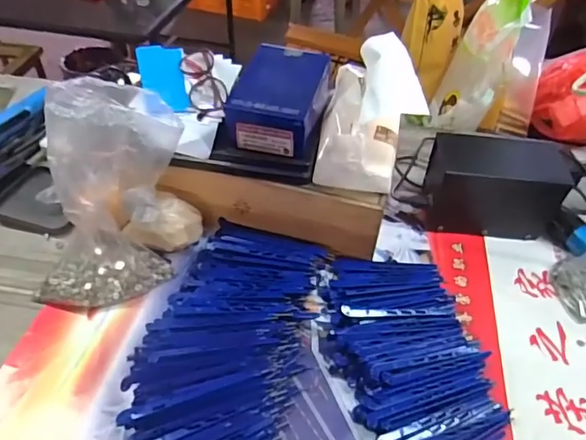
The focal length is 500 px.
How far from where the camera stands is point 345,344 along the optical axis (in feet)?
1.638

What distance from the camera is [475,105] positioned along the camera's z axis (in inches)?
29.91

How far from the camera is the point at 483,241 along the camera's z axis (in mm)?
653

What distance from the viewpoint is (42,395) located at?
1.610 ft

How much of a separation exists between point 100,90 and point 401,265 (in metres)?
0.394

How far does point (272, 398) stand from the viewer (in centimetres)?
47.6

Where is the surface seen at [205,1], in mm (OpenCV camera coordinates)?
(-434, -1082, 2486)

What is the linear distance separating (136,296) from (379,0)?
1.508 meters

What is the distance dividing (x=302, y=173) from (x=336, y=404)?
24.9cm

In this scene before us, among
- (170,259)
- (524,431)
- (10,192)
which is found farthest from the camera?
(10,192)

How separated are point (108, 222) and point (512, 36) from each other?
0.631 meters

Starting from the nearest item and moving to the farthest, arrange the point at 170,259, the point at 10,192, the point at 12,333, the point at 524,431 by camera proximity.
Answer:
1. the point at 524,431
2. the point at 12,333
3. the point at 170,259
4. the point at 10,192

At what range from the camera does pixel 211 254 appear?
595 mm

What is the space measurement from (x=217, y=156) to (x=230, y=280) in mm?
140

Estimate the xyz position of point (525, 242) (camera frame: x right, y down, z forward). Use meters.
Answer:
(0.312, 0.031, 0.653)

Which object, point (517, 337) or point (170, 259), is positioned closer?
point (517, 337)

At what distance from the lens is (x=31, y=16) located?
5.434ft

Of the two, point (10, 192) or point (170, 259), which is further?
point (10, 192)

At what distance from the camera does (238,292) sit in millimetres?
549

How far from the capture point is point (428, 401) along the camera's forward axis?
0.471 meters

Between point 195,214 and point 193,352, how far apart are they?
18.3 cm

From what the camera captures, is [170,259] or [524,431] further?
[170,259]

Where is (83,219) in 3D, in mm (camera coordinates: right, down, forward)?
(-223, -1, 544)
